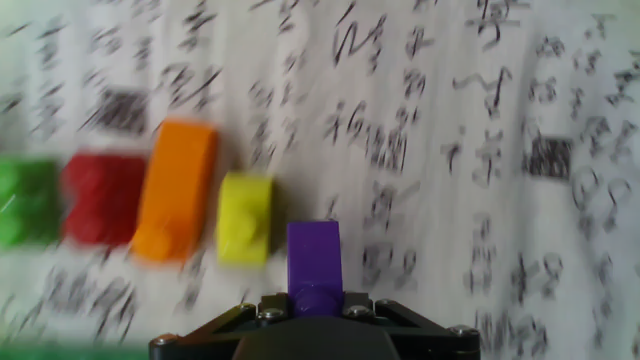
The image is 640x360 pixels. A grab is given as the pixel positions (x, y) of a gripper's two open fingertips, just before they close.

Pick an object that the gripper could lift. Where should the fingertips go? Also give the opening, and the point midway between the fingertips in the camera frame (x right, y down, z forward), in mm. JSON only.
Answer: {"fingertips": [[206, 217], [287, 222]], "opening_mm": 52, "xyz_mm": [-49, 29, 293]}

